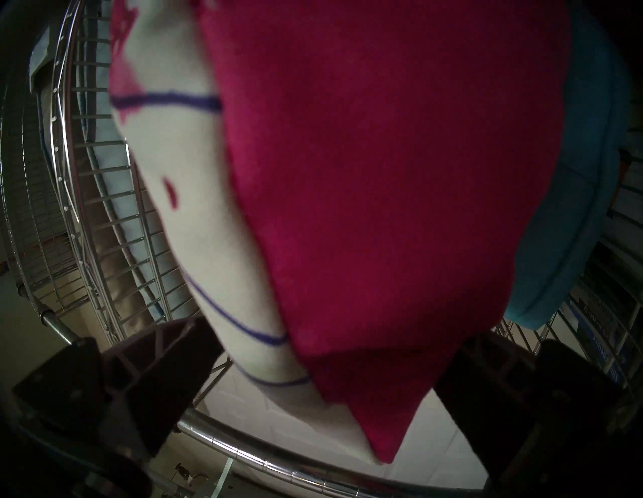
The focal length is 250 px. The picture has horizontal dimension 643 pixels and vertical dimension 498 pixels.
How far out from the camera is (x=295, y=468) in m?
0.166

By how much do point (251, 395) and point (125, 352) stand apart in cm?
121.2

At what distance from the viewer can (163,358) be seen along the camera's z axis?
0.210 ft

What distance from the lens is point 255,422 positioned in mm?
1142

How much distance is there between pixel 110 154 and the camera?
15.8 cm

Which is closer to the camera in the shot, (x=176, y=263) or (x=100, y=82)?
(x=100, y=82)

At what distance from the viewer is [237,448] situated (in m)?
0.181

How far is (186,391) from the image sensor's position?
0.238 ft

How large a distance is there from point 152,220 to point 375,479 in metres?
0.277

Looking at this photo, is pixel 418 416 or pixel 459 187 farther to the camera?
pixel 418 416

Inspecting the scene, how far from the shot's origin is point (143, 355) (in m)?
0.066

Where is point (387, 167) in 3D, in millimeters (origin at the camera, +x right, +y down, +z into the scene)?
(13, -15, 44)

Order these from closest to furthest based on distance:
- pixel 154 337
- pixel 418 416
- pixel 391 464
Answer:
pixel 154 337 → pixel 418 416 → pixel 391 464

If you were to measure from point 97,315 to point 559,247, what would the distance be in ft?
1.113

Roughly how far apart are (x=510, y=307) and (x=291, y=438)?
131.3cm

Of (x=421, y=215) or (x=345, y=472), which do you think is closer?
(x=421, y=215)

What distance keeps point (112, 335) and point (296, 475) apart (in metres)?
0.181

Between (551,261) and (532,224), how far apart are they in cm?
3.3

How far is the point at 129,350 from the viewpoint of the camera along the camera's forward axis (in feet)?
0.209

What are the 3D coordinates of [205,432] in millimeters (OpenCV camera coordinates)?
(-102, 167, 192)

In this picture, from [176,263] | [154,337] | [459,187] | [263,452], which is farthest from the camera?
[176,263]

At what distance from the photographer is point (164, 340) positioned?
0.237 ft

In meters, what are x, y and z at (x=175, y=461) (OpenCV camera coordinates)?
(-1.207, 1.801, 1.638)
